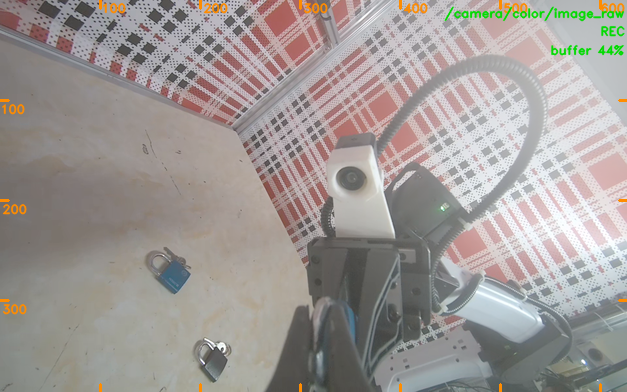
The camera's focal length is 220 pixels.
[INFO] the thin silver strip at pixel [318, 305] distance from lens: 89 millimetres
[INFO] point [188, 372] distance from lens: 301 millimetres
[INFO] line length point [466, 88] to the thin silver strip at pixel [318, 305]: 793 millimetres
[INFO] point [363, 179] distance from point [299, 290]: 561 millimetres
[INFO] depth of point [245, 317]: 427 millimetres
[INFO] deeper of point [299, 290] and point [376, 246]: point [299, 290]
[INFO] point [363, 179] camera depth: 153 millimetres
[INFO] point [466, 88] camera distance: 657 millimetres
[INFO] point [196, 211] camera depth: 455 millimetres
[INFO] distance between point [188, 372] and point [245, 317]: 131 millimetres
